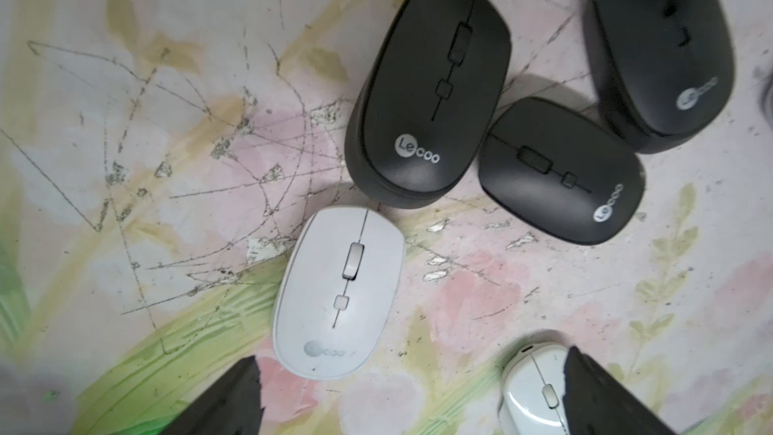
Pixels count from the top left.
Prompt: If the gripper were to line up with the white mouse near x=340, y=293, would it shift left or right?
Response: Left, no doubt.

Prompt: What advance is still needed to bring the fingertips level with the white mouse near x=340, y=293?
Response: About 61mm.

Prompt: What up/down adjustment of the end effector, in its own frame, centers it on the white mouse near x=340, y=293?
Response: The gripper should go 28mm down.

